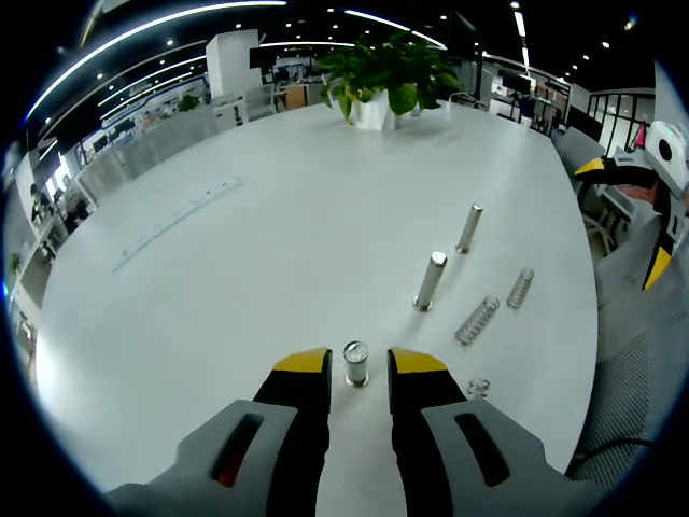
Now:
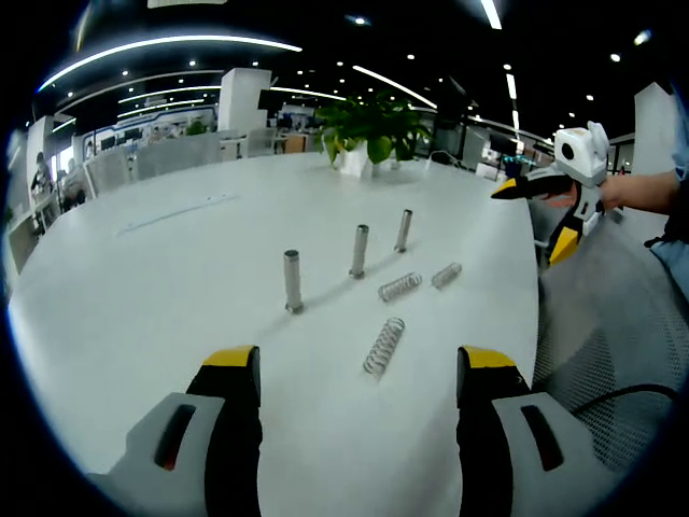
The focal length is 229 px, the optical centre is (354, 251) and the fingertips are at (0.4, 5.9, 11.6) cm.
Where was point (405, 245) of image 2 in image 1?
[468, 244]
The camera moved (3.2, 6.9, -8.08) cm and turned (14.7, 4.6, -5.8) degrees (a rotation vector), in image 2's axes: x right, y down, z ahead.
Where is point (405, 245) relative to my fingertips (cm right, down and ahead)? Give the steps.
Match in image 1: (468, 244)
Lens distortion: small
With the camera's turn undone = (468, 244) rotated by (-14.7, -4.6, 5.8) degrees = (446, 314)
Shift in y = 314 - 245 = 69 px
Pixels from centre = 314 - 251 = 63 px
Depth = (focal length · move down - pixels from centre · move ahead) / shift = (229 · 6.9 - 63 · (-8.08)) / 69 = (1580.1 - (-509.04)) / 69 = 2089.14 / 69 = 30.3 cm
Right of the camera ≈ 6.9 cm
Down from the camera ≈ -0.8 cm
Offset = (right, down, depth) - fingertips = (6.9, -0.8, 30.3) - (0.4, 5.9, 11.6) = (6.5, -6.7, 18.7) cm
Between the fingers? no
